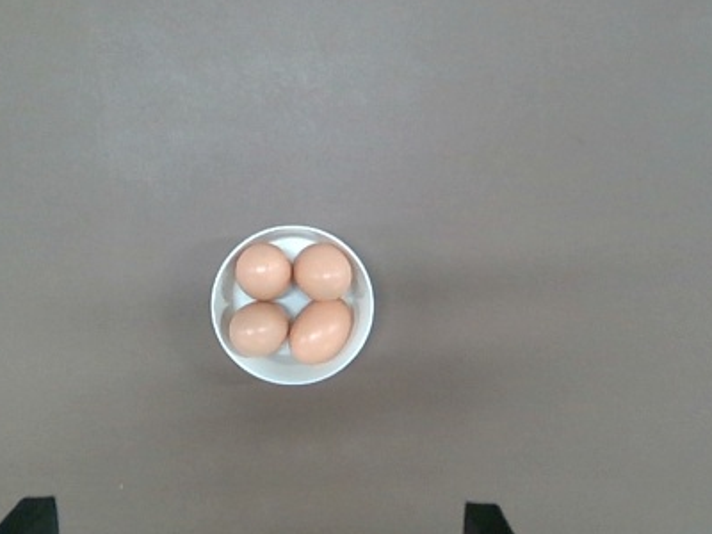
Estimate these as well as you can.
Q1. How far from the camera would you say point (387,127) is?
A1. About 0.538 meters.

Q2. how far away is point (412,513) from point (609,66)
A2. About 0.395 meters.

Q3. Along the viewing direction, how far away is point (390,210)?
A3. About 0.547 meters.

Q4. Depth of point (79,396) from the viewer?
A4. About 0.545 meters.

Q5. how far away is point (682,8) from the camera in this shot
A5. About 0.546 meters.

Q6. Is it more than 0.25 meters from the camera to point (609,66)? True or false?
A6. True.

